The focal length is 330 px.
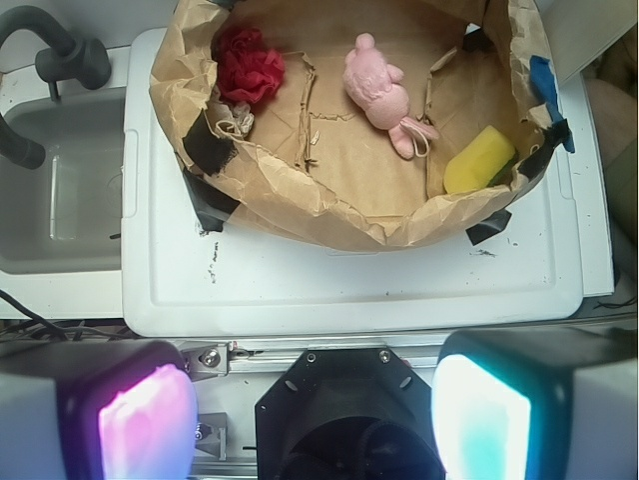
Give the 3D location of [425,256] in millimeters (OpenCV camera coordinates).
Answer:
(105, 10, 281)

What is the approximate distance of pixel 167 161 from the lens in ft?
0.972

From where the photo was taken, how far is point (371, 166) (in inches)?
11.24

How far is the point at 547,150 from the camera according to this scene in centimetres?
16.6

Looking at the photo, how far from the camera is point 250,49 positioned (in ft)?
0.876

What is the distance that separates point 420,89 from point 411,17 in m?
0.065

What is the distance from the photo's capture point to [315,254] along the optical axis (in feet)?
0.929

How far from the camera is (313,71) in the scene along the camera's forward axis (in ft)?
0.951

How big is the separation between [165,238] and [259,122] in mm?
133

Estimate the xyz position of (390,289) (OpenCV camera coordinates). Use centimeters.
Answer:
(7.4, 3.8, 27.9)

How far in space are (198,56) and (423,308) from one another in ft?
0.825

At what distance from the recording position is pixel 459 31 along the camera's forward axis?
0.285 metres

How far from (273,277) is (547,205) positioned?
253 millimetres

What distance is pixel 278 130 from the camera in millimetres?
291
